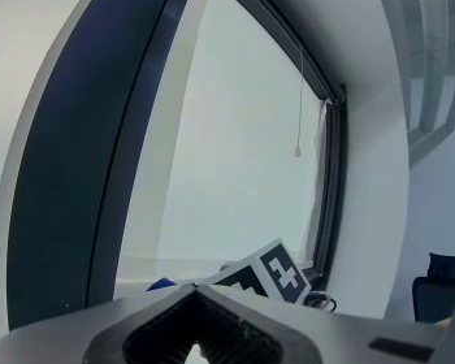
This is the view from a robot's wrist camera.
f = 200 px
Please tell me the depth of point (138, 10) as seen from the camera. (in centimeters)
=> 16.7 centimeters
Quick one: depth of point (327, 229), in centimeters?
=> 75.5 centimeters
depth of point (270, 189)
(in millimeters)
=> 557 millimeters
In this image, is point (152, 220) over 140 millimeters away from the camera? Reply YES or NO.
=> YES
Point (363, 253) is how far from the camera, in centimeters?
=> 69.9 centimeters
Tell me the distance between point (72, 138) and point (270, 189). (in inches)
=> 19.6 inches
